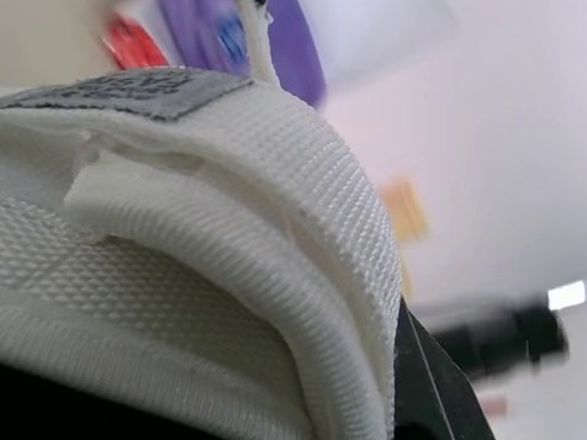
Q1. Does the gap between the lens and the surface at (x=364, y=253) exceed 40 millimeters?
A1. Yes.

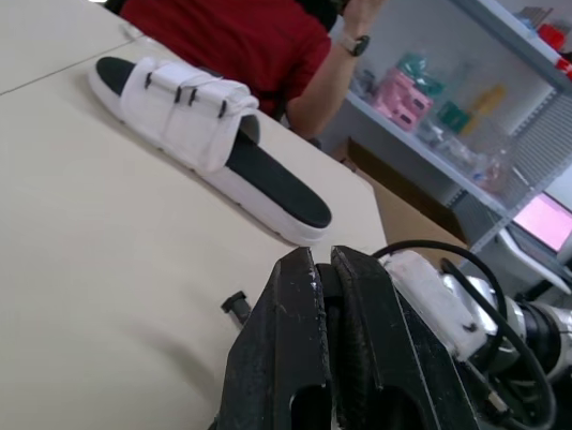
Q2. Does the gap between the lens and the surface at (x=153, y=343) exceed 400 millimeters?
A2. No.

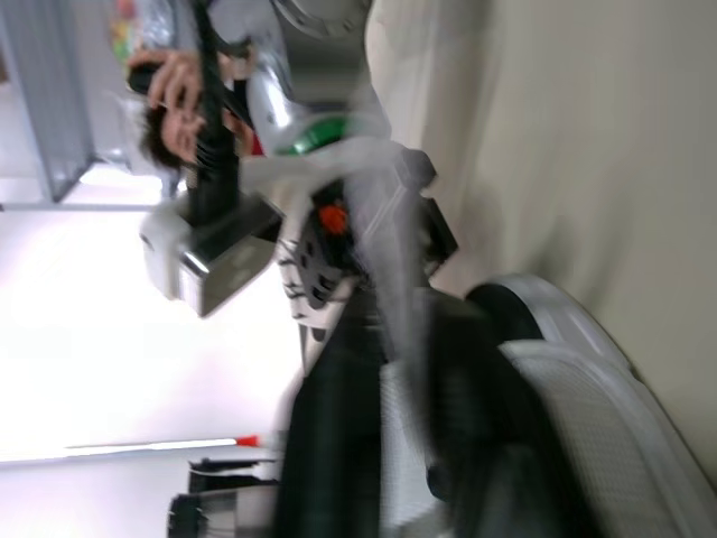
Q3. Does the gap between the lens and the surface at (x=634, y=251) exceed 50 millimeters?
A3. Yes.

